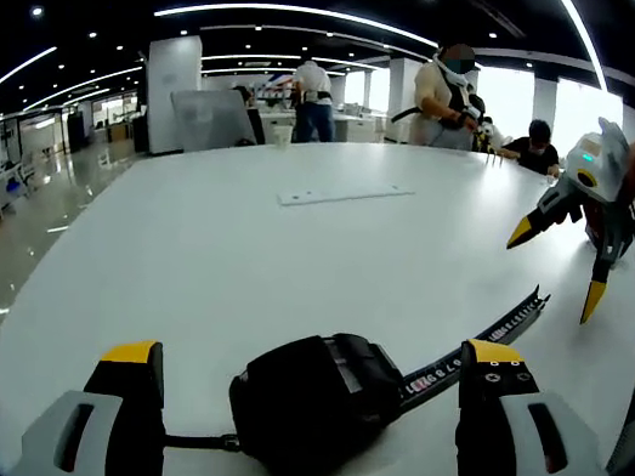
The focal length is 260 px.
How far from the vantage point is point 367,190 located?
21.32 inches

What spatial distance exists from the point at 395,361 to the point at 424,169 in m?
0.710

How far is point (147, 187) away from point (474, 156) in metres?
1.491

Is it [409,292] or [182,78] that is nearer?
[409,292]

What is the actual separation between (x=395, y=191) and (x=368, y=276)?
0.316 meters

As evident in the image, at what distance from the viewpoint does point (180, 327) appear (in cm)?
20.4

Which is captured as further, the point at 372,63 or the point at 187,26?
the point at 372,63

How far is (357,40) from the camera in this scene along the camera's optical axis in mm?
4623

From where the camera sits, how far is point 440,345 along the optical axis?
0.653 feet

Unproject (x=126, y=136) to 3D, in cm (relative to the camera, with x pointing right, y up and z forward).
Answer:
(-440.6, 227.5, 439.6)

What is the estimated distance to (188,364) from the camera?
172 mm

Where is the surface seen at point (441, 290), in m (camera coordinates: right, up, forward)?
(0.140, -0.061, 0.264)

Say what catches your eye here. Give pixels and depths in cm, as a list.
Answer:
- black tape measure (319,400): 8.5 cm
- white bench (242,247): 32.9 cm

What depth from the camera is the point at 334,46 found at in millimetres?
5140

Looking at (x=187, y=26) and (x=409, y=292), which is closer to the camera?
(x=409, y=292)

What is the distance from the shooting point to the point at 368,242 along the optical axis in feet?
1.162

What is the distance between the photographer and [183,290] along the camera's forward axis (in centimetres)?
24.8

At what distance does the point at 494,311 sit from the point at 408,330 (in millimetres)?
113
